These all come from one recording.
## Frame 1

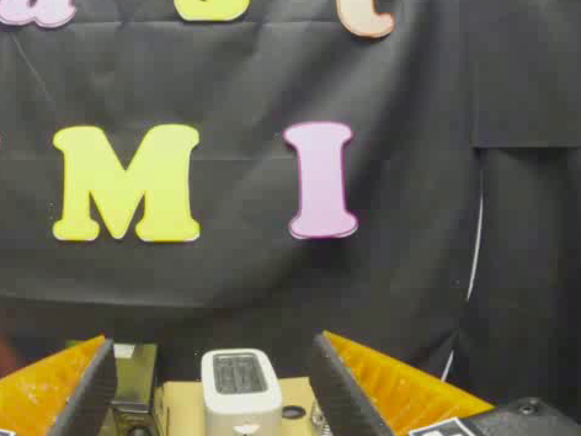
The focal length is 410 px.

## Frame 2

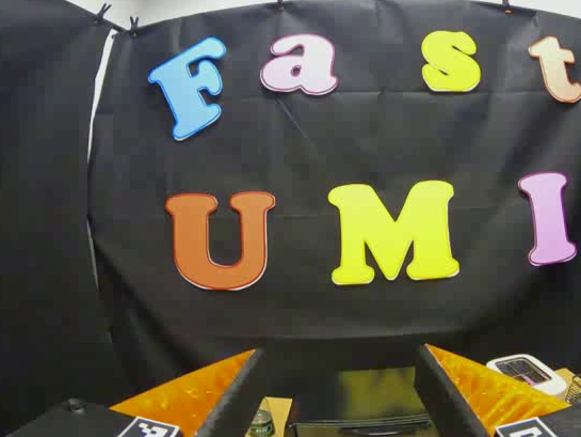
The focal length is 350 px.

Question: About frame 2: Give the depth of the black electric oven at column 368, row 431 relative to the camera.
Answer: 38.8 cm

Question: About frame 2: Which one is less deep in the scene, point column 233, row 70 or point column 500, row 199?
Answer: Point column 500, row 199

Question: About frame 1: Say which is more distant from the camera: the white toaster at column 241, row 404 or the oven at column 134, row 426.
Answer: The white toaster

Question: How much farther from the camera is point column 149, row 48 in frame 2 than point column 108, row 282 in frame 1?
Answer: 14.6 cm

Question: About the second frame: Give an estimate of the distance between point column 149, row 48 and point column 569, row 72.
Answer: 138.6 cm

